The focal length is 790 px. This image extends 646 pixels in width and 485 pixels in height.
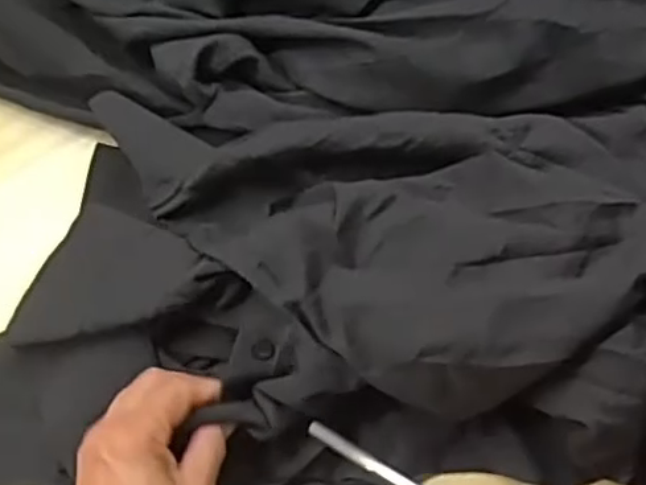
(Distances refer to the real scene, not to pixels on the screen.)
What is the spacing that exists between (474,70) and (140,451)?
269 mm

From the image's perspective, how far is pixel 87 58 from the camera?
0.511m

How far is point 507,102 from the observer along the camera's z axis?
46.3 cm

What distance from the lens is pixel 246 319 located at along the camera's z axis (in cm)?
44.7

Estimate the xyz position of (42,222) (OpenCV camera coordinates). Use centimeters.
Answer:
(-17.5, -1.0, 52.9)

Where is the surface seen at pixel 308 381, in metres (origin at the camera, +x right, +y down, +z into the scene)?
(-0.007, 0.077, 0.432)

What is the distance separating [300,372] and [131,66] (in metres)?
0.218

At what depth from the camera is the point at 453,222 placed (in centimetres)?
43.1

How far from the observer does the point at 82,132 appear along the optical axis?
54.2cm

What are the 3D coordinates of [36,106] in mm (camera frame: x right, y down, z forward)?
(-179, -83, 539)

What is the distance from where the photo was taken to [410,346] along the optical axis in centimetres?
42.5

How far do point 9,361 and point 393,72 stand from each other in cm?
28.3

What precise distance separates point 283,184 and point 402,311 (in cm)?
10.9

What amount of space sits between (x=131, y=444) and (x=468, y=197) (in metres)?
0.221

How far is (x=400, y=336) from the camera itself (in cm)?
42.6

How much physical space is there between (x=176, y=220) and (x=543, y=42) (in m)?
0.237

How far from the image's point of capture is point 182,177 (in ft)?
1.569

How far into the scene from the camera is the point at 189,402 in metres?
0.433
